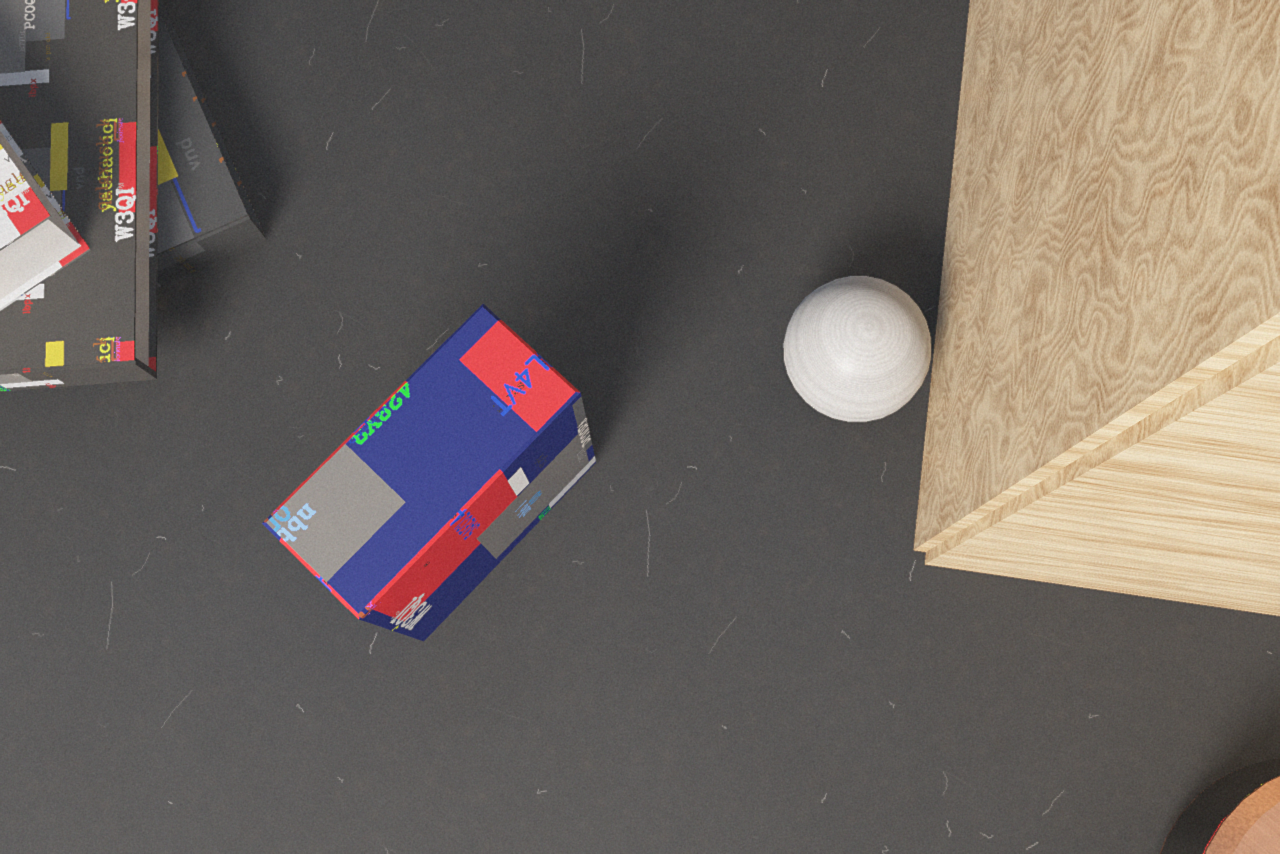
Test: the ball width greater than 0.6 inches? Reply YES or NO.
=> YES
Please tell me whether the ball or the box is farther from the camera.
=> ball
